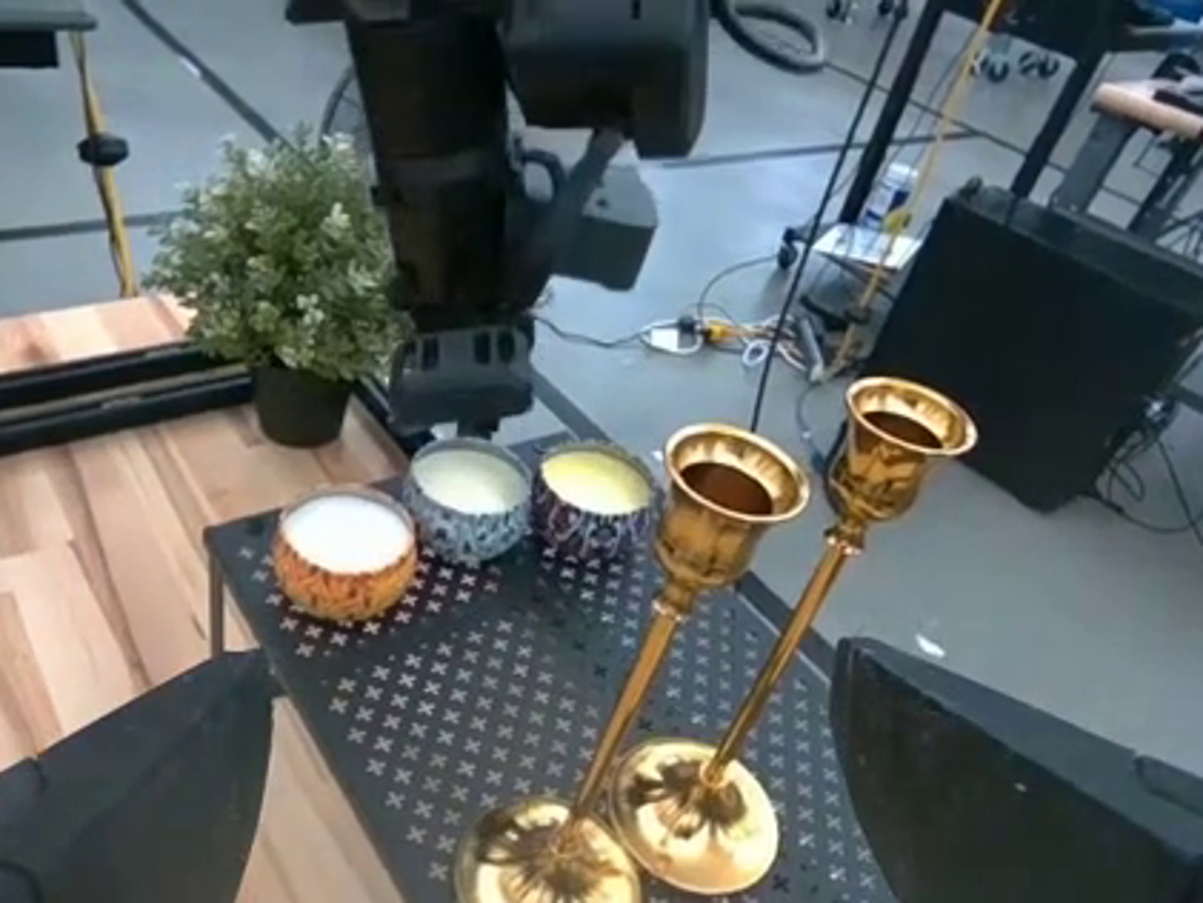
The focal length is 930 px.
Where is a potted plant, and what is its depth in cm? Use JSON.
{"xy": [272, 258], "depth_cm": 57.9}
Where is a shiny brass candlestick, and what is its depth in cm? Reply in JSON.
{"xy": [692, 812], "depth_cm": 34.6}
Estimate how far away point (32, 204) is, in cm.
269.0
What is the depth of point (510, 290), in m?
0.39
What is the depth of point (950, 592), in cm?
198.7
